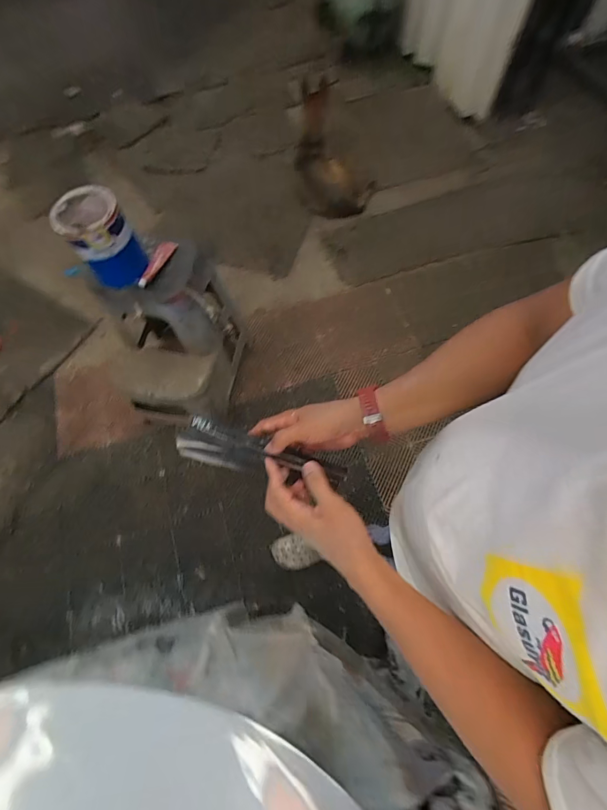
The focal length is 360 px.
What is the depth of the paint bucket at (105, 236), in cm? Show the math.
Endpoints: (65, 193), (141, 279)
Real size ~ 32.5 cm
Apparent size = sqrt((141 - 65)**2 + (279 - 193)**2) = 115 px
Depth = focal length * real size / apparent size = 360 * 32.5 / 115 = 101.7 cm
